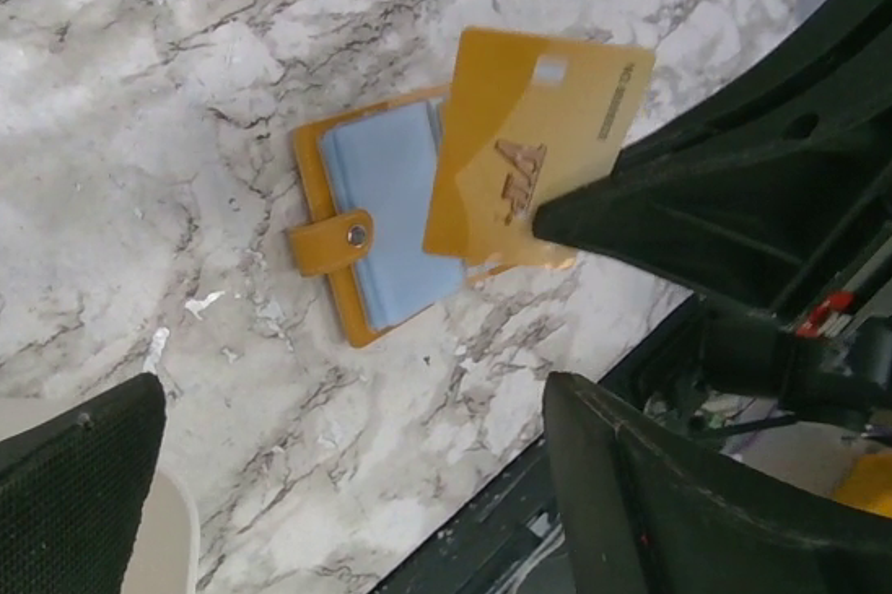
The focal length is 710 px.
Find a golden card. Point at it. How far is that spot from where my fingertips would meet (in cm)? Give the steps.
Where the fingertips would meet: at (352, 388), depth ≈ 14.9 cm
Golden card: at (546, 95), depth ≈ 20.2 cm
Forward = object depth - fingertip depth = 20.2 - 14.9 = 5.3 cm
Right of the fingertips ≈ 5.3 cm
Down from the fingertips ≈ -7.7 cm
Straight-line distance = √(forward² + right² + down²) = √(5.3² + 5.3² + (-7.7)²) = 10.7 cm
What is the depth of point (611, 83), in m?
0.20
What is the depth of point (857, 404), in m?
0.44
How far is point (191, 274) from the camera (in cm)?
28.4
